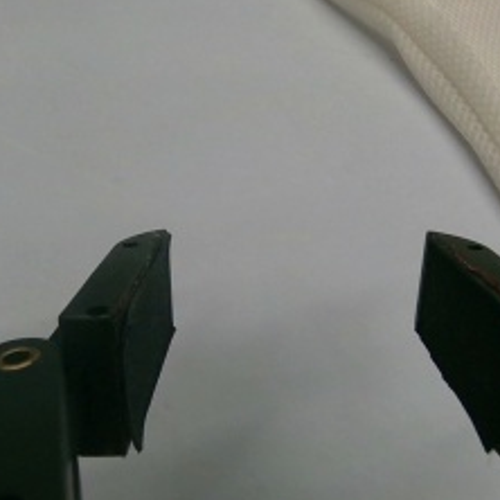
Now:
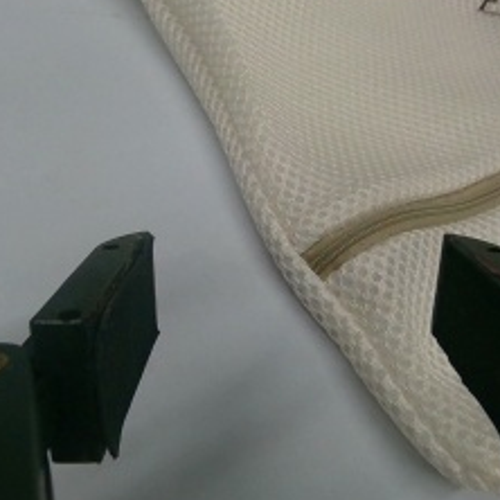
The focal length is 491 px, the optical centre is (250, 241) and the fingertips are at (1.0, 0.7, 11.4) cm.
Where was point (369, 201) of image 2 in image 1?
out of view
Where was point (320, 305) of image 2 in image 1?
out of view
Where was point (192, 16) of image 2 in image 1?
[448, 59]
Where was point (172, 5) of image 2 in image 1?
[427, 49]
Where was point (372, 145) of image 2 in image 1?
out of view
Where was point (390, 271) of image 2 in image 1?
out of view
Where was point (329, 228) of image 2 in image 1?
out of view
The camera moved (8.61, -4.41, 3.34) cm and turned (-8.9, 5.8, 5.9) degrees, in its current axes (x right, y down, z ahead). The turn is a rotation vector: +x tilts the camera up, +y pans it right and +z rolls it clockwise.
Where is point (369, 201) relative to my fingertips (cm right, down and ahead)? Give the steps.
Match in image 1: out of view, so can't triangulate
Estimated depth ≈ 17.4 cm
Right of the camera = (x − centre x) × depth / focal length = (369 − 250) × 17.4 / 491 = 4.2 cm
Down from the camera = (y − centre y) × depth / focal length = (201 − 241) × 17.4 / 491 = -1.4 cm
From the fingertips = (right, down, depth) − fingertips = (4.2, -1.4, 17.4) − (1.0, 0.7, 11.4) = (3.2, -2.1, 6.0) cm
If I closed now, would that point be between the fingertips? no
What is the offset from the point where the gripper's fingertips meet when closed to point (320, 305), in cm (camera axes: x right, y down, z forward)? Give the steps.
Match in image 1: out of view, so can't triangulate
Estimated depth ≈ 14.7 cm
Right of the camera = (x − centre x) × depth / focal length = (320 − 250) × 14.7 / 491 = 2.1 cm
Down from the camera = (y − centre y) × depth / focal length = (305 − 241) × 14.7 / 491 = 1.9 cm
From the fingertips = (right, down, depth) − fingertips = (2.1, 1.9, 14.7) − (1.0, 0.7, 11.4) = (1.1, 1.2, 3.3) cm
If I closed now, would that point be between the fingertips? no
